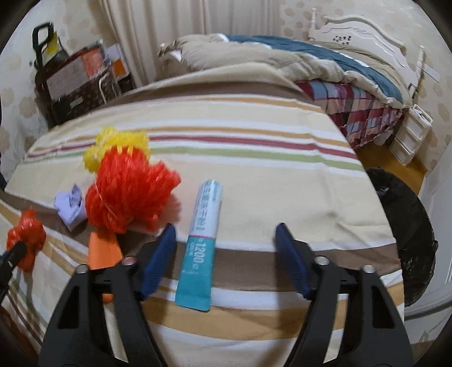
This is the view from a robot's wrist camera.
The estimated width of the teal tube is 2 cm.
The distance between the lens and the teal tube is 11 cm.
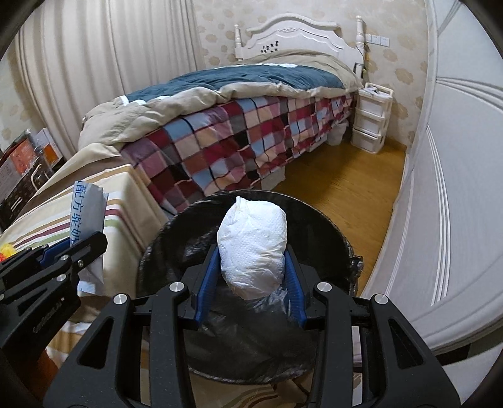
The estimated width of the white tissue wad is 4 cm.
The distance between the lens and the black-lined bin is 27 cm.
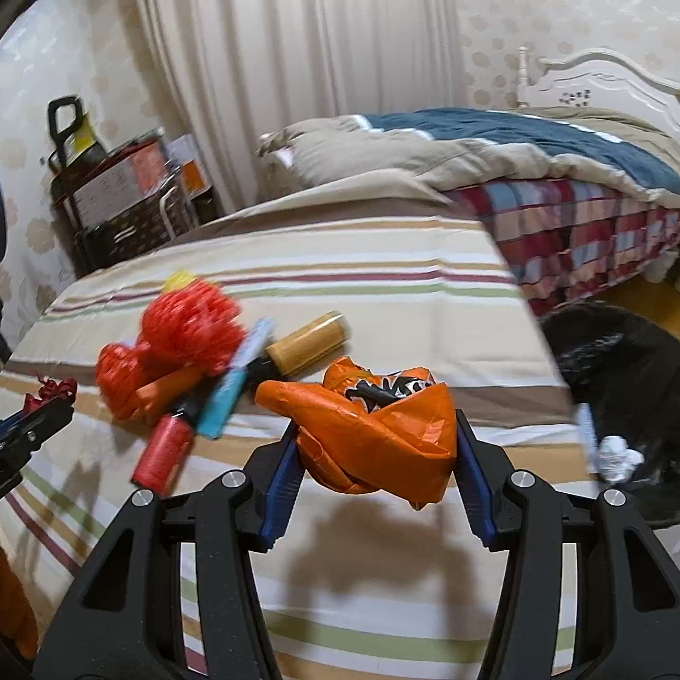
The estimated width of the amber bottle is 2 cm.
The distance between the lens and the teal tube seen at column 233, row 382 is 19 cm.
